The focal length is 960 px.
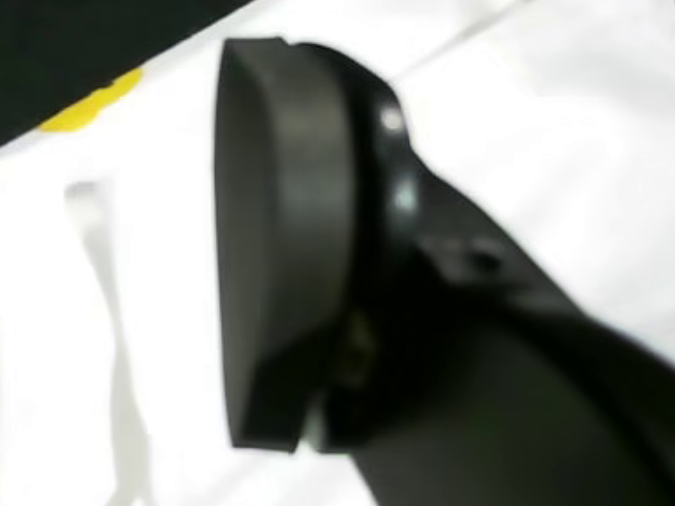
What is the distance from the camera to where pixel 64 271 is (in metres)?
0.193

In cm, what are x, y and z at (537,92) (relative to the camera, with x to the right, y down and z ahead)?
(4.6, -3.9, 24.6)

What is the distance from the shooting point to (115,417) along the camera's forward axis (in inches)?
7.61

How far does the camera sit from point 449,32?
0.248 m

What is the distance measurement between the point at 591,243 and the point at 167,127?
0.104m

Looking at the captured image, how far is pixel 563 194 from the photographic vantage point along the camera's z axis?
0.799ft

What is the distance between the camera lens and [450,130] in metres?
0.240

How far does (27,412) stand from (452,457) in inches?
4.82

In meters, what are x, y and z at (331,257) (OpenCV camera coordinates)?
(-0.001, 0.000, 0.087)

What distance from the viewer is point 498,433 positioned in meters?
0.079

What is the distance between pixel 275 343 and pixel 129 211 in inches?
4.70

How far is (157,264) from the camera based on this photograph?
203 mm

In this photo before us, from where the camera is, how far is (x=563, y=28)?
0.248 m

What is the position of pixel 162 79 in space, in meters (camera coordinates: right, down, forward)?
(-0.040, -0.039, 0.213)

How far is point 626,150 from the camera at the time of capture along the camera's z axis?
0.248m
